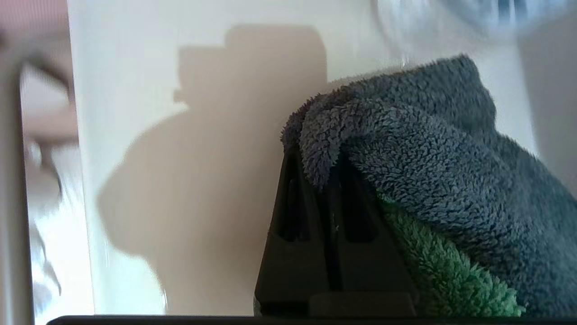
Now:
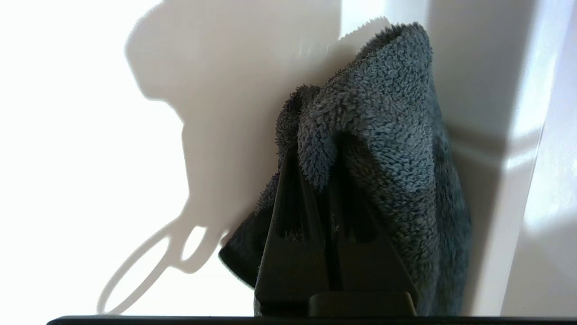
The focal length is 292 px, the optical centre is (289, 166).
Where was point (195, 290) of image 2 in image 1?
out of view
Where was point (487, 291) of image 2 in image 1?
out of view
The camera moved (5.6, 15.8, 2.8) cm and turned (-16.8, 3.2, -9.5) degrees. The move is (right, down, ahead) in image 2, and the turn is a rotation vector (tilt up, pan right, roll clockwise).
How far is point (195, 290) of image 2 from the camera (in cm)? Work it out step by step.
Match in image 1: out of view, so can't triangulate
Estimated depth ≈ 16.7 cm
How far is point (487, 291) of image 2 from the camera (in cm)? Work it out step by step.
Match in image 1: out of view, so can't triangulate
Estimated depth ≈ 13.7 cm
